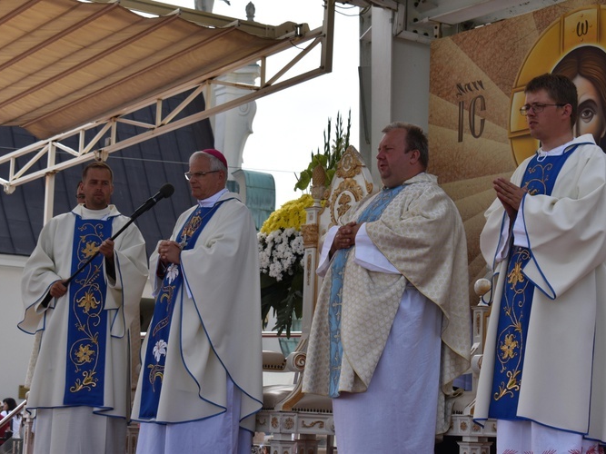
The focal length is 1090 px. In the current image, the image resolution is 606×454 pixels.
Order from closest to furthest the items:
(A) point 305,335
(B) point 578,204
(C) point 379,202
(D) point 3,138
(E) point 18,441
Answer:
(B) point 578,204, (C) point 379,202, (A) point 305,335, (E) point 18,441, (D) point 3,138

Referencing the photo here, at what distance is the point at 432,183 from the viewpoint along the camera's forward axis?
201 inches

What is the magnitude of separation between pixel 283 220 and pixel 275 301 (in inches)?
21.4

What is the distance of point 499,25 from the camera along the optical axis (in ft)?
23.9

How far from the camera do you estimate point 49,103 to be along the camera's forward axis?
9.84 metres

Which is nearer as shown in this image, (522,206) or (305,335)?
(522,206)

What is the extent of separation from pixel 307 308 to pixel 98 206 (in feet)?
4.89

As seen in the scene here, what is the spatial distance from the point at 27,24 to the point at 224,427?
4.00 metres

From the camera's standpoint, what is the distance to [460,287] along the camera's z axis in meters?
4.98

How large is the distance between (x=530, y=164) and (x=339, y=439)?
1509 mm

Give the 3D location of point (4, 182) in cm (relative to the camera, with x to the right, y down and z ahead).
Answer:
(-367, -54, 1330)

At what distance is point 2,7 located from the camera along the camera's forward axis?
7.78 m

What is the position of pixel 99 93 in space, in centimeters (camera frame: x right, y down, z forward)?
(-182, -120, 967)

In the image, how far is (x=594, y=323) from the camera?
4.22m

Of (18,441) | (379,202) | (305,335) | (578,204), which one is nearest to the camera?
(578,204)

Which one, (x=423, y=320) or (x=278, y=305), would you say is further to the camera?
(x=278, y=305)

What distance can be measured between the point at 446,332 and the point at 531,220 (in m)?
0.85

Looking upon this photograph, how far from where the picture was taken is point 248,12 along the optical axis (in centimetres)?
1665

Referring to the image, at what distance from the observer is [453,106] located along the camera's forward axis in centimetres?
756

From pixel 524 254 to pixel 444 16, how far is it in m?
3.64

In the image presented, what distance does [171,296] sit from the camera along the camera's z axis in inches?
228

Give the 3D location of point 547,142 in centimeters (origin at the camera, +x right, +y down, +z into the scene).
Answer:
(102, -36, 455)

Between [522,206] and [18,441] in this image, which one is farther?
[18,441]
